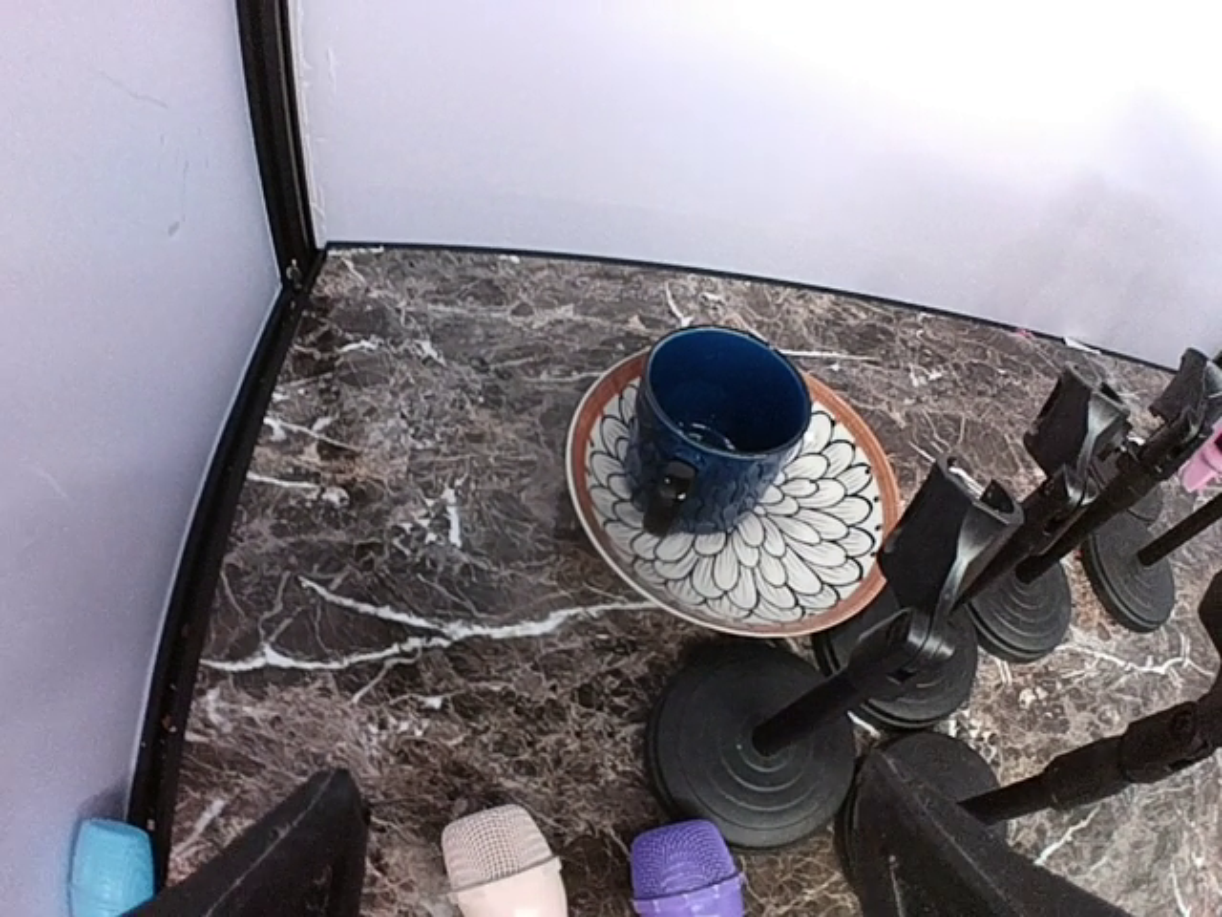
Reading across the image the way English is read, which one comes later, the pink microphone at column 503, row 868 or the dark blue mug at column 722, row 402? the dark blue mug
From the camera's view, can you rule out the dark blue mug at column 722, row 402 being to the right of the pink microphone at column 503, row 868? no
Printing this photo line by line beginning at the top, would the pink microphone at column 503, row 868 start printing later than the dark blue mug at column 722, row 402? yes
Within the frame, could more equal-width items be lined up side by side to the right of the patterned plate at column 795, row 572 than to its left? no
Were the photo reflected across its horizontal midline, where would the patterned plate at column 795, row 572 end up, left or right? right
